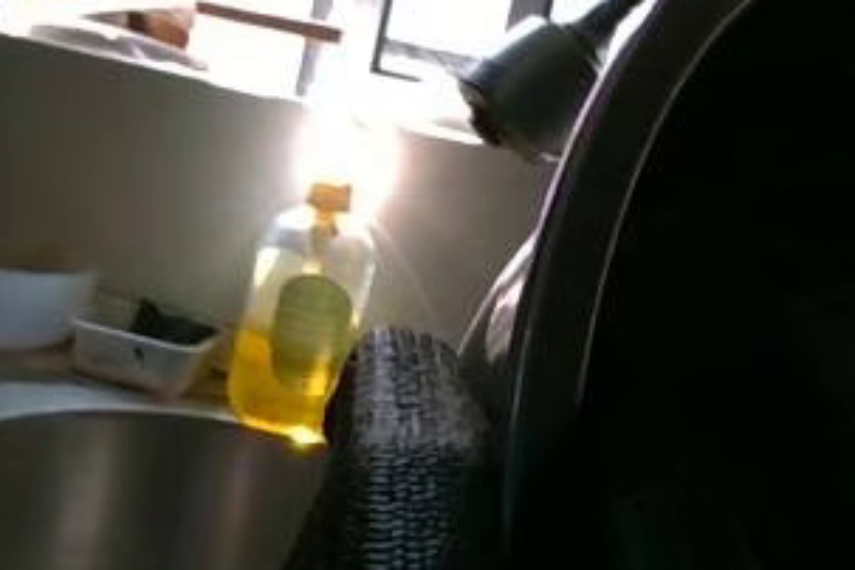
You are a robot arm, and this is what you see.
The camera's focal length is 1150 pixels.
[request] How wide is the yellow soap bottle from the gripper's point of view? (in inches)
[reply] approximately 2.7 inches
[request] Next: overall length of the yellow soap bottle. (in inches)
[reply] approximately 5.8 inches
